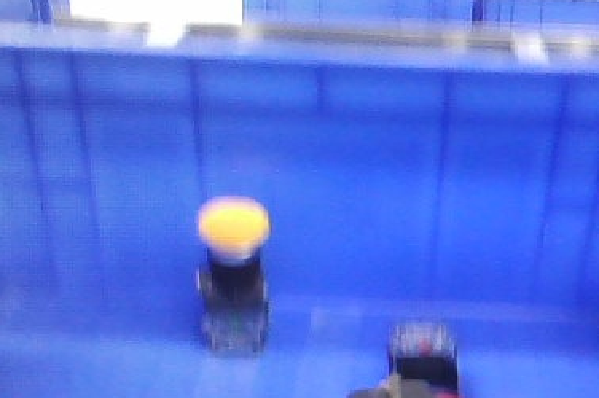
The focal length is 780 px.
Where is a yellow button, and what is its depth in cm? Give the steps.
Pixel: (233, 230)
Edges: (198, 230), (270, 230)
Size in pixels = 270 − 198 = 72 px
True size ≈ 3.8 cm
Depth = focal length × true size ÷ size in pixels = 780 × 3.8 ÷ 72 = 41.2 cm
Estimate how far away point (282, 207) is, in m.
0.459
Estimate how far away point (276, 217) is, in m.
0.461
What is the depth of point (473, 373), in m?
0.440
